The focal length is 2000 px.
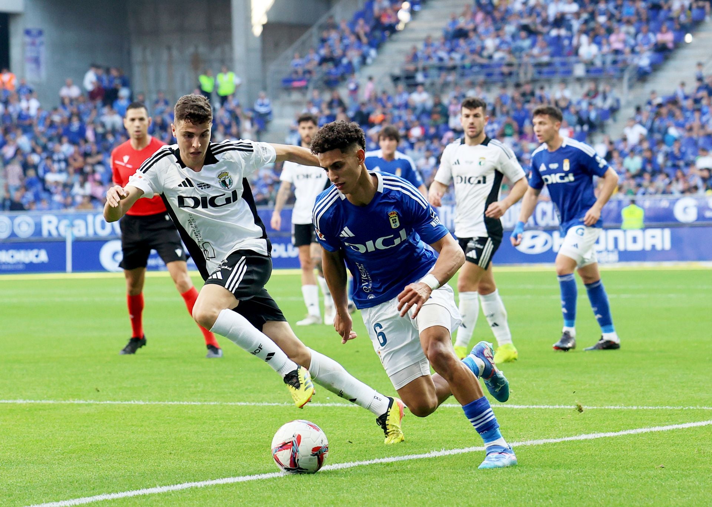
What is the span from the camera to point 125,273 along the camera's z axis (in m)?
20.9

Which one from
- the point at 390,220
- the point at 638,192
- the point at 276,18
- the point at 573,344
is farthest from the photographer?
the point at 276,18

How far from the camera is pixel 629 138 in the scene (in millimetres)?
54562

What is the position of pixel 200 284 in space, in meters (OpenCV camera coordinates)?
(-3.14, 0.62, 40.56)

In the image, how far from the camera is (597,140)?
57.2 meters

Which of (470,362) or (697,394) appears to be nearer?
(470,362)

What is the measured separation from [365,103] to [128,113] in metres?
43.7

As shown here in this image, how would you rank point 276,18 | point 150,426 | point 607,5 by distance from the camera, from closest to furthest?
1. point 150,426
2. point 607,5
3. point 276,18

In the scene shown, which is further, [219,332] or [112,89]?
[112,89]

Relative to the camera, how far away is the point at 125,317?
2998cm

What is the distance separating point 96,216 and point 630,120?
1517 cm

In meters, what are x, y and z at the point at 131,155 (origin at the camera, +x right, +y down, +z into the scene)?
(-2.25, -0.98, 20.06)

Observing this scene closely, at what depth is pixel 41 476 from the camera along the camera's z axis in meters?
10.2

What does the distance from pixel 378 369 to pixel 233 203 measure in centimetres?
533

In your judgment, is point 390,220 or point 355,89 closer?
point 390,220

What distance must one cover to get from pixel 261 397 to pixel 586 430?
388 centimetres

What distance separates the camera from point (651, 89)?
196ft

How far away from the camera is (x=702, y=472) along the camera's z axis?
959 centimetres

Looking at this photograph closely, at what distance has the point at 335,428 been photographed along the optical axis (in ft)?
41.9

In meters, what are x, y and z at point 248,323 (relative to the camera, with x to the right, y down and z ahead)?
(-0.64, 0.41, 11.90)

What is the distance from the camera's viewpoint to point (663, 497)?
28.7 feet

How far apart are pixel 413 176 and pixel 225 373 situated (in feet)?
19.2

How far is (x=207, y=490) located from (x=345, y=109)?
55067 mm
